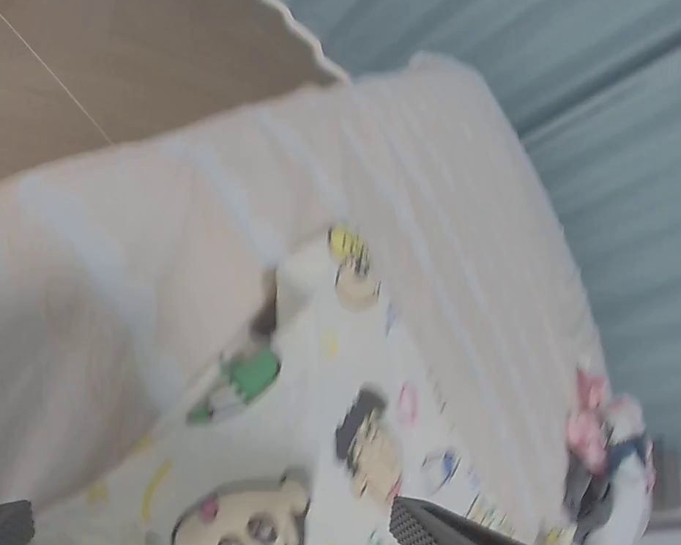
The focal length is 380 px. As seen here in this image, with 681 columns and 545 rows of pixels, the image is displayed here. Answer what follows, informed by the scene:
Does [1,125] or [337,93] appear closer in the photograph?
[337,93]

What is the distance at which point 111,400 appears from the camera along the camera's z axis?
0.101 metres

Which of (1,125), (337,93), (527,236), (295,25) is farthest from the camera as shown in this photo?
(295,25)

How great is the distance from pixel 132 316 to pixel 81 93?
0.711 m

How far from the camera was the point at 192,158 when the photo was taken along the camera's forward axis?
0.581ft

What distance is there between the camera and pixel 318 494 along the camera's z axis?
0.150 metres

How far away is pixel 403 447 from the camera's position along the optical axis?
20.5cm

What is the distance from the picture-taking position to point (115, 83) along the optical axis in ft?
2.128

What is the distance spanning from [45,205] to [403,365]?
0.205 metres

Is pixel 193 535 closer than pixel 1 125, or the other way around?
pixel 193 535

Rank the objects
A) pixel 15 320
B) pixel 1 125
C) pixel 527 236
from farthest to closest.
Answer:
pixel 527 236
pixel 1 125
pixel 15 320

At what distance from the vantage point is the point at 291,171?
0.224m

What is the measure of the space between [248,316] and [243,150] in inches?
3.96

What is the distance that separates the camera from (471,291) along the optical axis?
0.367 m

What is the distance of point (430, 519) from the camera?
0.261ft

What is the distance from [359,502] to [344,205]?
171 mm

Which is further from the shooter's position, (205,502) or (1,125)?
(1,125)

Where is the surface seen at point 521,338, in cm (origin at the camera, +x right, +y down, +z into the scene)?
(21.3, 7.1, 44.6)

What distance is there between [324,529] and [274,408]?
2.46 inches

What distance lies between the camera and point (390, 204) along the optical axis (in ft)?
0.982

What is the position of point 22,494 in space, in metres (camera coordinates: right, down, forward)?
(-0.084, 0.062, 0.069)

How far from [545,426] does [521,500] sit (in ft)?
0.467

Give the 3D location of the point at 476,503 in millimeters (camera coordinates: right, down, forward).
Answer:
(109, 160, 254)
